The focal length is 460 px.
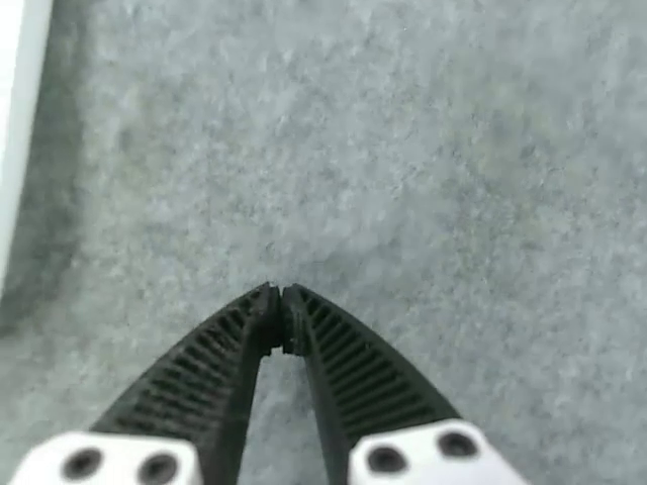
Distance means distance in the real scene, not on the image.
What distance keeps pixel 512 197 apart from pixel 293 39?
0.296 feet

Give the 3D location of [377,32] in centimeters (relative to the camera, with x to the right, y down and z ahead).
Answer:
(2.0, -7.0, 15.8)

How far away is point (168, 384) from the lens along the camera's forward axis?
9.3 cm

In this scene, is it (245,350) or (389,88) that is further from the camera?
(389,88)

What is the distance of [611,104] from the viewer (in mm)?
167

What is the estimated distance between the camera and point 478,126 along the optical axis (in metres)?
0.158

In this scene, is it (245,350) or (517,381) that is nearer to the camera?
(245,350)

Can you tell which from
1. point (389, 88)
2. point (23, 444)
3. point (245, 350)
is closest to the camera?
point (245, 350)

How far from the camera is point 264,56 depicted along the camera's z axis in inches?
5.93

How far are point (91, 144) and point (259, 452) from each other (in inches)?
4.07

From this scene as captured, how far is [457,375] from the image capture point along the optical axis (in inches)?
5.69

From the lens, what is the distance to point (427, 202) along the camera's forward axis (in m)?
0.151

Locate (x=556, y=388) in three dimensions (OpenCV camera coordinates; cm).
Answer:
(7.7, 4.9, 14.8)

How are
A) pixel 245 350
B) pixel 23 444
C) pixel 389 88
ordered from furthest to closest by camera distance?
pixel 389 88 → pixel 23 444 → pixel 245 350

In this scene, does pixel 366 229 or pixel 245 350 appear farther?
pixel 366 229

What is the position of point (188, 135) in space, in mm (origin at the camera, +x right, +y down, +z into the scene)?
(-40, -31, 143)

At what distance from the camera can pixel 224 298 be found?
13.8 centimetres

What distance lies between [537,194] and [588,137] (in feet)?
0.099

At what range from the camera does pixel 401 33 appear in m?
0.159

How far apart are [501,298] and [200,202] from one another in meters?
0.101

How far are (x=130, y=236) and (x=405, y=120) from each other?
9.5 cm

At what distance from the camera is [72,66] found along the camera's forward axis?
0.142 meters

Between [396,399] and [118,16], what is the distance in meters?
0.140
